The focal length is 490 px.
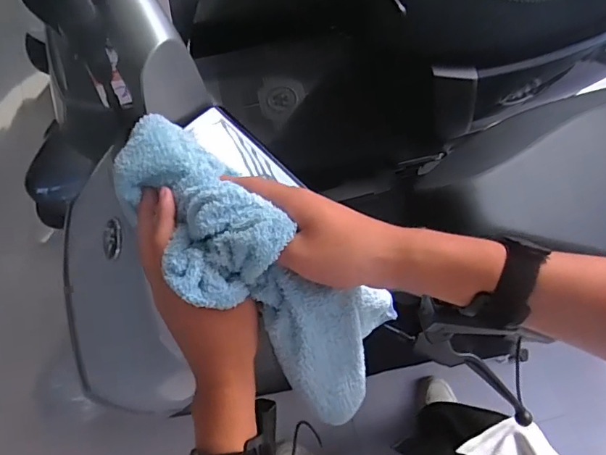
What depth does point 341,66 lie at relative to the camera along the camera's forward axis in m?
1.28

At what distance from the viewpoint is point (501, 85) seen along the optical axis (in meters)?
1.06

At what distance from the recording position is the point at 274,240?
0.32m

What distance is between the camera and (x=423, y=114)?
1213 millimetres

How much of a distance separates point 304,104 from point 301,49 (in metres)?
0.16

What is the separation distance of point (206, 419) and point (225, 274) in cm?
10.9

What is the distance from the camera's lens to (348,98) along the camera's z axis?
1278mm

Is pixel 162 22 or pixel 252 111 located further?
pixel 252 111

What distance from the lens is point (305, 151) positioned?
1.28 m

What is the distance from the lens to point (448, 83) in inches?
40.69

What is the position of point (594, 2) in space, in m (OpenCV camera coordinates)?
(0.560, -0.433, 0.947)

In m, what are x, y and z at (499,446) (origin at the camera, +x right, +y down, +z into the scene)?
(0.218, 0.244, 0.548)

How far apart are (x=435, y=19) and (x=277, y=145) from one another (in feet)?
1.57

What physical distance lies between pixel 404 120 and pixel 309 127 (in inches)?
9.58

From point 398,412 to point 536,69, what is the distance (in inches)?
35.60

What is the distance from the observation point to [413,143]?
1.26 m

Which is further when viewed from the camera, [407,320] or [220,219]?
[407,320]

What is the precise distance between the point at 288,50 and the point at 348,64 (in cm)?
17.2

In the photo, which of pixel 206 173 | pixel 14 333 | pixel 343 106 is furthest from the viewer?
pixel 14 333

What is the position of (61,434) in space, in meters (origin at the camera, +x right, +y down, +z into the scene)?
(-0.911, 0.780, 1.855)

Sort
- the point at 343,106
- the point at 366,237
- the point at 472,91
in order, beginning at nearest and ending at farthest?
the point at 366,237 → the point at 472,91 → the point at 343,106

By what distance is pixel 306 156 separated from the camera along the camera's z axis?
1.29 meters
